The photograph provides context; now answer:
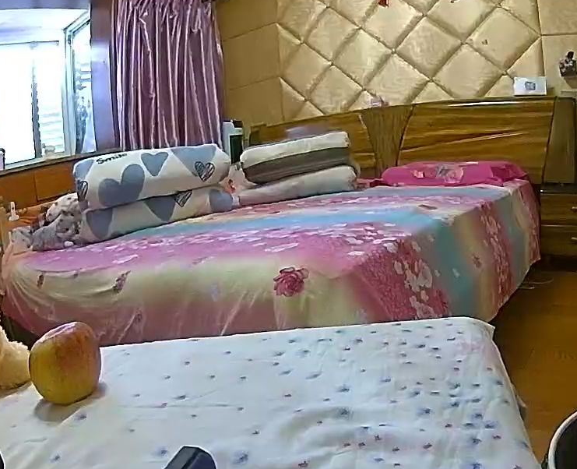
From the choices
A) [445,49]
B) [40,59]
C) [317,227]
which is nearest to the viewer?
[317,227]

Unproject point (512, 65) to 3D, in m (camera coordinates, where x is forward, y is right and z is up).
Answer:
(2.350, 1.165, 0.985)

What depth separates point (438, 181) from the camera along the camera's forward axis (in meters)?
2.114

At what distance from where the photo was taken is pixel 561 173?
215.8 centimetres

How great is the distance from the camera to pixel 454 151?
2.491 m

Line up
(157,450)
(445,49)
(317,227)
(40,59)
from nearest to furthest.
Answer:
1. (157,450)
2. (317,227)
3. (445,49)
4. (40,59)

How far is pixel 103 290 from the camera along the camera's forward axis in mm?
1203

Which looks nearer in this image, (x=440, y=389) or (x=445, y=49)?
(x=440, y=389)

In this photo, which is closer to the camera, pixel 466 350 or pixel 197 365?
pixel 466 350

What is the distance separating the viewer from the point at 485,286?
51.19 inches

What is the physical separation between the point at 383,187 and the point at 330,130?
878 mm

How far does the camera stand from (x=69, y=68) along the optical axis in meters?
3.098

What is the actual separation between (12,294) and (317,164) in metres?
1.398

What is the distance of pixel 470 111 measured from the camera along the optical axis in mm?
2440

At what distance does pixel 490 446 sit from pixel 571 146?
2330 mm

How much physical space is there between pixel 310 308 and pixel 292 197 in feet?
4.542

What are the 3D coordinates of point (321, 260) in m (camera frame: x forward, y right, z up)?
(0.870, 0.059, -0.047)

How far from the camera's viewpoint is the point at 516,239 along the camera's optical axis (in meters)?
1.688

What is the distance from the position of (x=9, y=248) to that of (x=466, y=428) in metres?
2.144

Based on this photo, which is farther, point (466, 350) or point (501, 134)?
point (501, 134)

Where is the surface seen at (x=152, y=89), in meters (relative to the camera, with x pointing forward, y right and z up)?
(2.963, -0.917, 0.941)

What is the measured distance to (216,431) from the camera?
357mm

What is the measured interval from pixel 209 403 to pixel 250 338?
14.6 cm
